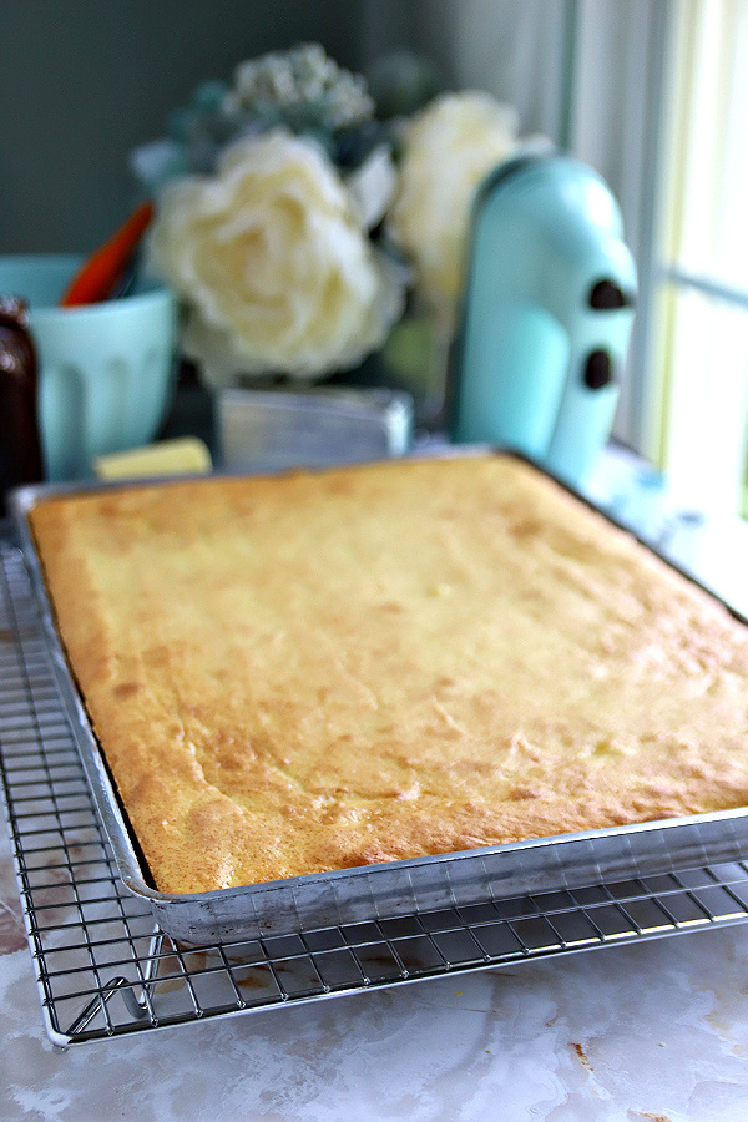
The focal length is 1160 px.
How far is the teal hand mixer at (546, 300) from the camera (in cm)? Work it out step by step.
Opposite edges: (565, 155), (531, 456)
Physical span ≈ 29.4 cm
Span in pixels = sqrt((565 - 531)^2 + (456 - 155)^2) = 303 px
Distance = focal length * physical span / span in pixels = 1160 * 29.4 / 303 = 112.6 cm
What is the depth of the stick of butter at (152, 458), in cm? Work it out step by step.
Opposite edges: (93, 464), (210, 453)
Physical span ≈ 11.5 cm
Span in pixels = sqrt((210 - 93)^2 + (464 - 453)^2) = 118 px
Distance = focal length * physical span / span in pixels = 1160 * 11.5 / 118 = 113.1 cm
